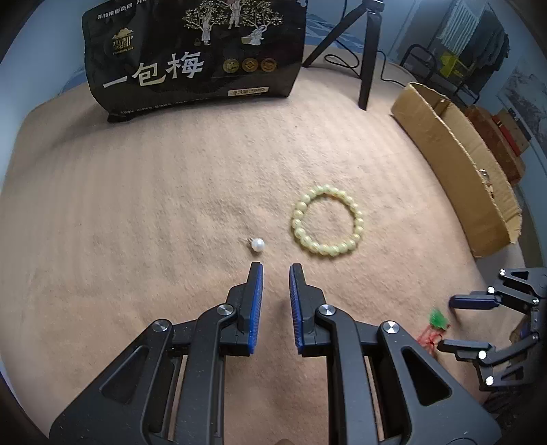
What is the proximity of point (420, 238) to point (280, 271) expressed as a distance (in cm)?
14.6

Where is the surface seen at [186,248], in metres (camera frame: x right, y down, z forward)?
(-0.061, 0.022, 0.136)

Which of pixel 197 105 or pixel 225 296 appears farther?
pixel 197 105

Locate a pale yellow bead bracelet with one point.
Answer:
(327,221)

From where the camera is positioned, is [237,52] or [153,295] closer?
[153,295]

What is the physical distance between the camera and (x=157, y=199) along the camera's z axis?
147 millimetres

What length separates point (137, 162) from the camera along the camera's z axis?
6.25 inches

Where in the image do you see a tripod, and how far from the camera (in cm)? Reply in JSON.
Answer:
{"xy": [369, 51], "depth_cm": 20.7}

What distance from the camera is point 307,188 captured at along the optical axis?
174 mm

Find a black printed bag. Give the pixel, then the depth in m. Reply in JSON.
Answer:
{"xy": [195, 58], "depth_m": 0.158}

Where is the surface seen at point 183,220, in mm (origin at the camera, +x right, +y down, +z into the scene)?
(-67, 3, 144)

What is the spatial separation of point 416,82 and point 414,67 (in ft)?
6.582

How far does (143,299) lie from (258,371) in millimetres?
90

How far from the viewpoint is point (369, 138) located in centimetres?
22.3

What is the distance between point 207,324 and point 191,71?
0.222 meters

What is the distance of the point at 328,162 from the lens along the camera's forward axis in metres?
0.191

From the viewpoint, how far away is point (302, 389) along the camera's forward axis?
0.105 metres

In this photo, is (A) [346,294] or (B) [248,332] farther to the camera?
(A) [346,294]

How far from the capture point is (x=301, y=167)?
183 millimetres

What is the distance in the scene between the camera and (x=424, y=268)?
0.158 meters
